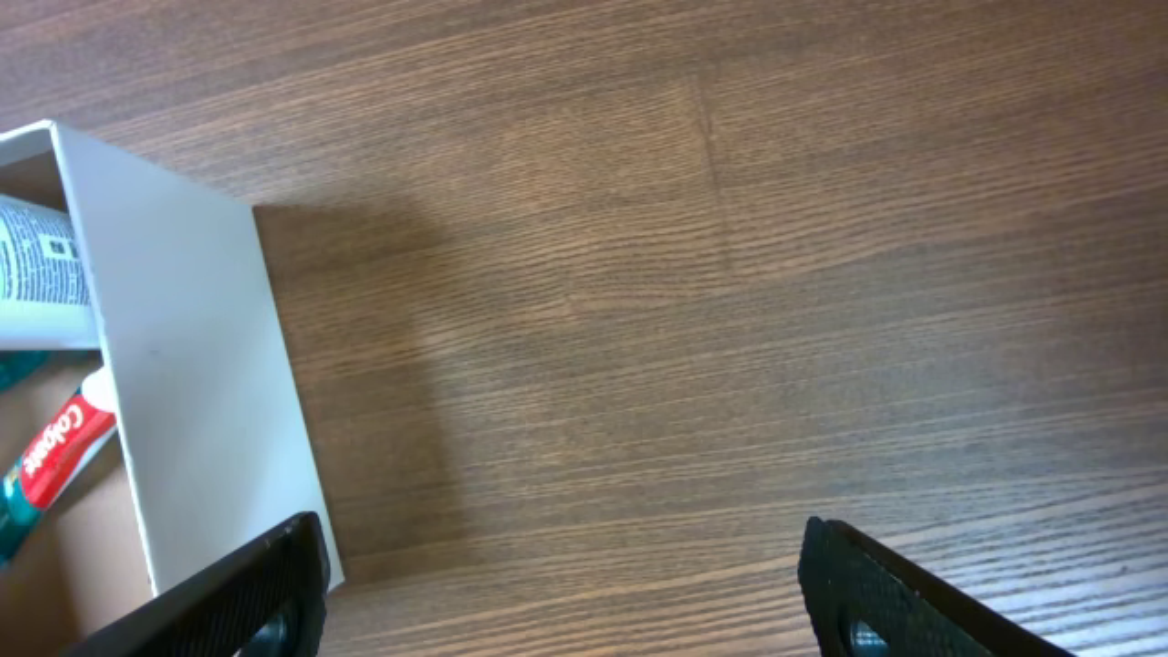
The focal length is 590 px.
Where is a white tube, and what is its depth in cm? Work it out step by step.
Position in the image: (46, 312)
Opposite edges: (49, 210), (49, 349)
Apparent span = 349 - 210 = 139 px
True span ≈ 4.9 cm
Depth = focal length · true span / apparent span = 590 · 4.9 / 139 = 20.8 cm
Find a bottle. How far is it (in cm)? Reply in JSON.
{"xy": [62, 448], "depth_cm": 25.2}
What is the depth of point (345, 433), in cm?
27.7
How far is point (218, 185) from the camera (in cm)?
29.1
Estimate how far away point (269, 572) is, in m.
0.075
